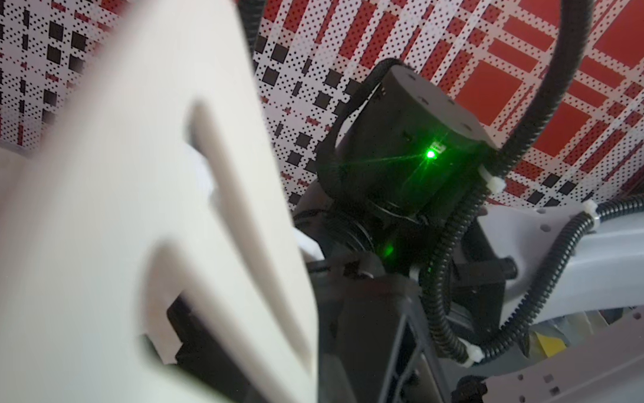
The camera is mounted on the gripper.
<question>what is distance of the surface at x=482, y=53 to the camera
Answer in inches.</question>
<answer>I'd estimate 19.9 inches.</answer>
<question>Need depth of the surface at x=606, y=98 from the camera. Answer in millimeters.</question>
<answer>Depth: 541 millimeters.</answer>
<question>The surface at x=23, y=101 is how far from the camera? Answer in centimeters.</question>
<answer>Its depth is about 55.4 centimeters.</answer>
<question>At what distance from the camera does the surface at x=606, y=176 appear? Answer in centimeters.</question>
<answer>61.4 centimeters or so.</answer>
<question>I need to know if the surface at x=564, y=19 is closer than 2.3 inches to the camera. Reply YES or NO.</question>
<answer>NO.</answer>
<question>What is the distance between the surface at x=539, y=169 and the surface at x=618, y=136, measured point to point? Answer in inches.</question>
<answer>Just about 4.2 inches.</answer>
